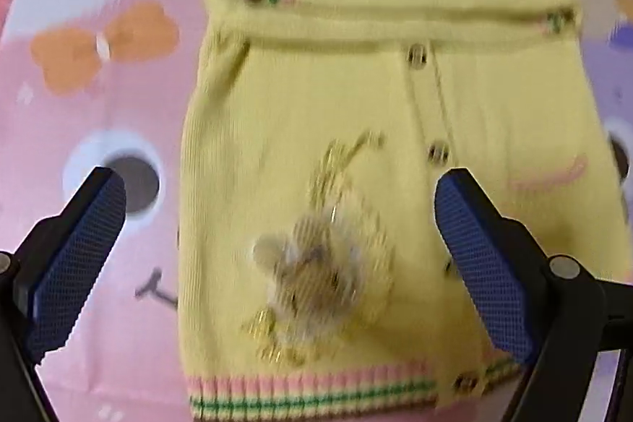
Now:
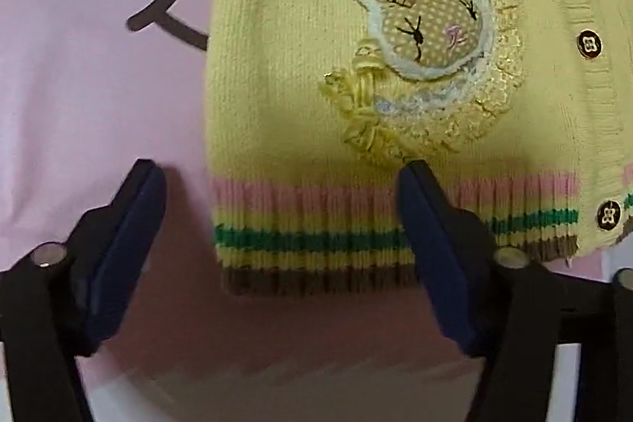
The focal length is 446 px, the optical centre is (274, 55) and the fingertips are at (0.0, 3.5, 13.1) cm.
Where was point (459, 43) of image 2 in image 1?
[323, 302]
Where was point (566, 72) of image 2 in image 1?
[430, 294]
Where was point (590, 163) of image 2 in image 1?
[447, 352]
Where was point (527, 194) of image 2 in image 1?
[387, 376]
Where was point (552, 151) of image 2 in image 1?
[411, 347]
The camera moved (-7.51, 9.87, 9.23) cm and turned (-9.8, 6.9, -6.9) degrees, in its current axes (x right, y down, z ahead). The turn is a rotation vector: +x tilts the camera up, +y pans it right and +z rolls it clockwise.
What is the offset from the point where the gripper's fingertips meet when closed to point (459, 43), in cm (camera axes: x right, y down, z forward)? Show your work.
Match in image 1: (323, 302)
Lens distortion: large, but it mostly cancels out here
Without the rotation = (323, 302) rotated by (9.8, -6.9, 6.9) degrees = (244, 210)
Parallax in x = 244 - 459 = -215 px
Pixels from centre = 244 - 274 = -30 px
Depth = (focal length · move right - pixels from centre · move ahead) / parallax = (446 · (-7.51) - (-30) · 9.23) / (-215) = (-3349.46 - (-276.9)) / (-215) = -3072.56 / (-215) = 14.3 cm
Right of the camera ≈ 6.3 cm
Down from the camera ≈ -0.4 cm
Offset = (right, down, depth) - fingertips = (6.3, -0.4, 14.3) - (0.0, 3.5, 13.1) = (6.3, -3.9, 1.2) cm
Is that point where the fingertips would close? no
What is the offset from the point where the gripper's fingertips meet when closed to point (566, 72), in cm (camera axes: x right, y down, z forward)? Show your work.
Match in image 1: (430, 294)
Lens distortion: too large to triangulate
Depth ≈ 15.7 cm
Right of the camera ≈ 12.2 cm
Down from the camera ≈ 0.7 cm
Offset = (right, down, depth) - fingertips = (12.2, 0.7, 15.7) - (0.0, 3.5, 13.1) = (12.2, -2.8, 2.6) cm
Is that point where the fingertips would close? no
